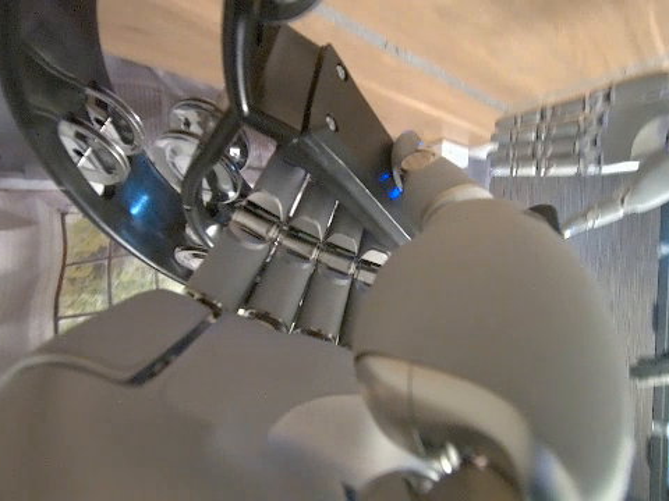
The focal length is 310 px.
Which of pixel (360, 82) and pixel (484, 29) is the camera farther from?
Pixel (360, 82).
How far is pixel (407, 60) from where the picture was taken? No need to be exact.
Approximately 54 cm.
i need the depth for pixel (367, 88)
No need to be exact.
Approximately 64 cm.
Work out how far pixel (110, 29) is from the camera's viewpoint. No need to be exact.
Approximately 44 cm.
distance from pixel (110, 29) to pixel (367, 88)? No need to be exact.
Approximately 43 cm.
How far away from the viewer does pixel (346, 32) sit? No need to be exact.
Approximately 46 cm.
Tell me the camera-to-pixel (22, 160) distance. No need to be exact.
Approximately 41 cm.
